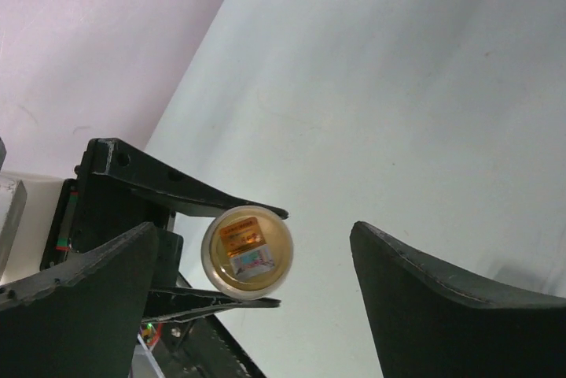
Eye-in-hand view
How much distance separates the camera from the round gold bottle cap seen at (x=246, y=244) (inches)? The depth is 7.9 inches.
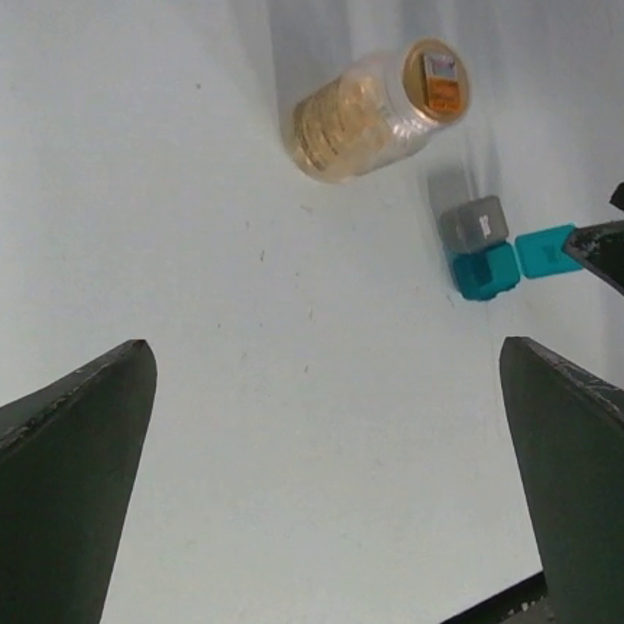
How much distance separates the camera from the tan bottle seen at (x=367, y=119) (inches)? The depth is 10.8 inches.
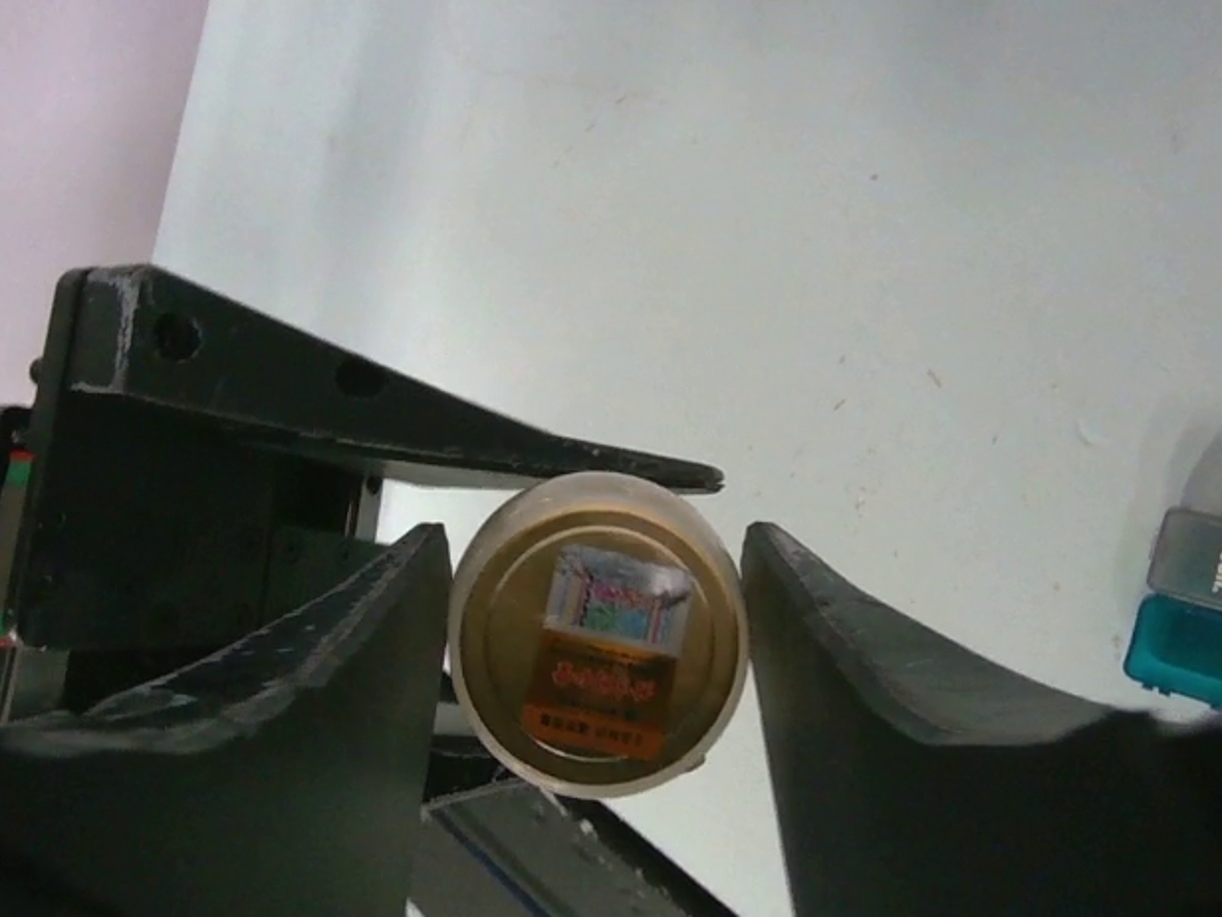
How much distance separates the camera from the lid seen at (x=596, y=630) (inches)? The depth is 4.5 inches.
